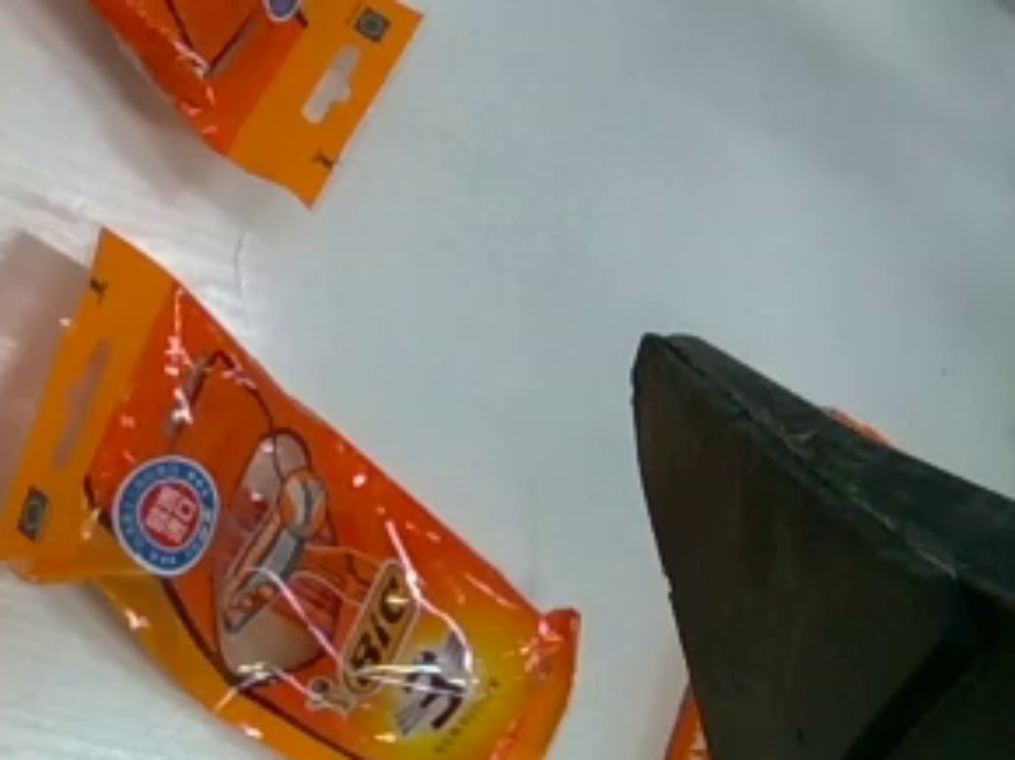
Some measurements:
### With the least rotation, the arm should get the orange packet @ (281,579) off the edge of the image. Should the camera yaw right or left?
right

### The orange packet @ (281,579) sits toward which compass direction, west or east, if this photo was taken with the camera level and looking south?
east

